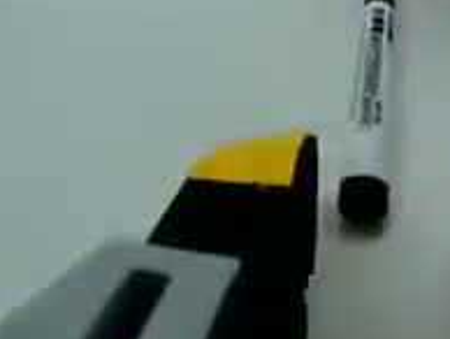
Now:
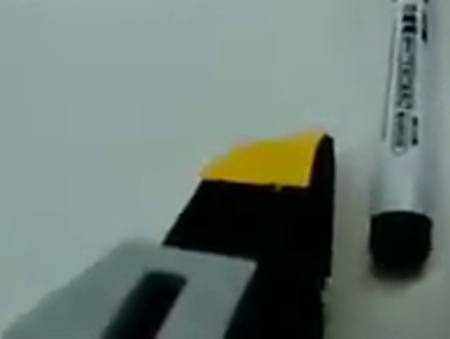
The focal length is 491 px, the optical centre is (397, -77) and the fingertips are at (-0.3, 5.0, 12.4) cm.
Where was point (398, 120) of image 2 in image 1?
[364, 104]
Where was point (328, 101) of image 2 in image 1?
[304, 91]
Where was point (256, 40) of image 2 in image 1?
[241, 38]
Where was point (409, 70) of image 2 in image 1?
[375, 64]
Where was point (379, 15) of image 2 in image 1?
[351, 16]
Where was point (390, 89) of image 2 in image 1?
[358, 80]
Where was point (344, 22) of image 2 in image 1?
[318, 23]
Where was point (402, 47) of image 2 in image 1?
[370, 45]
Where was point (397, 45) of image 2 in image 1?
[366, 42]
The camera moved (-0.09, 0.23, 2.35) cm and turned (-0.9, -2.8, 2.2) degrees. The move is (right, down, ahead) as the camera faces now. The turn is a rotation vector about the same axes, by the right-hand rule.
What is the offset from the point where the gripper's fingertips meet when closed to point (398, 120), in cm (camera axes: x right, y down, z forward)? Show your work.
Match in image 1: (364, 104)
Lens distortion: large, but it has little effect on this depth
With the camera's turn undone = (364, 104) rotated by (0.9, 2.8, -2.2) degrees = (395, 96)
Disparity in y = 96 - 120 = -24 px
Pixels from centre = 96 - (-77) = 173 px
Depth = (focal length · move down - pixels from centre · move ahead) / disparity = (491 · 0.23 - 173 · 2.35) / (-24) = (112.93 - 406.55) / (-24) = -293.62 / (-24) = 12.2 cm
Right of the camera ≈ 0.0 cm
Down from the camera ≈ 5.2 cm
Offset = (right, down, depth) - fingertips = (0.0, 5.2, 12.2) - (-0.3, 5.0, 12.4) = (0.3, 0.2, -0.2) cm
Between the fingers? yes
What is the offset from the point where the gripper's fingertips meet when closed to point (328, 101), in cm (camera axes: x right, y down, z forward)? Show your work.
Match in image 1: (304, 91)
Lens distortion: large, but it has little effect on this depth
With the camera's turn undone = (304, 91) rotated by (0.9, 2.8, -2.2) degrees = (335, 84)
Disparity in y = 84 - 101 = -17 px
Pixels from centre = 84 - (-77) = 161 px
Depth = (focal length · move down - pixels from centre · move ahead) / disparity = (491 · 0.23 - 161 · 2.35) / (-17) = (112.93 - 378.35) / (-17) = -265.42 / (-17) = 15.6 cm
Right of the camera ≈ -2.3 cm
Down from the camera ≈ 5.9 cm
Offset = (right, down, depth) - fingertips = (-2.3, 5.9, 15.6) - (-0.3, 5.0, 12.4) = (-2.0, 0.9, 3.2) cm
Between the fingers? no
